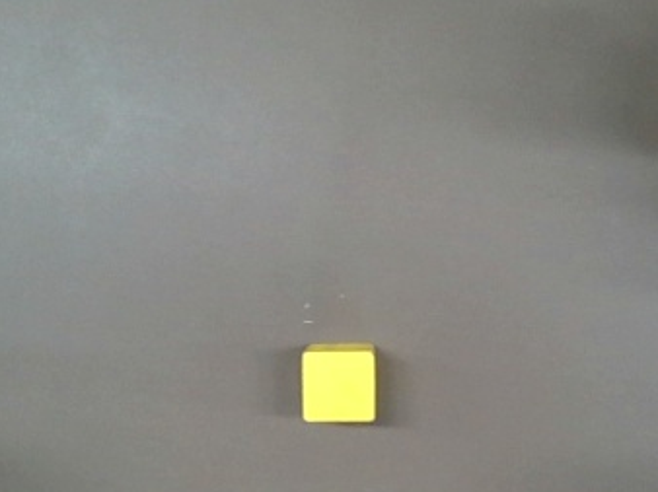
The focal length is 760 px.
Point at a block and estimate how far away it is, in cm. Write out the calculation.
Position in the image: (339, 386)
Edge pixels: (300, 384), (380, 384)
Apparent size = 380 - 300 = 80 px
Actual size: about 5.5 cm
Distance from the camera = focal length * actual size / apparent size = 760 * 5.5 / 80 = 52.2 cm
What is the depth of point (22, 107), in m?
0.57
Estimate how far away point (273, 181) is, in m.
0.56
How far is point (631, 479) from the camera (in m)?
0.56
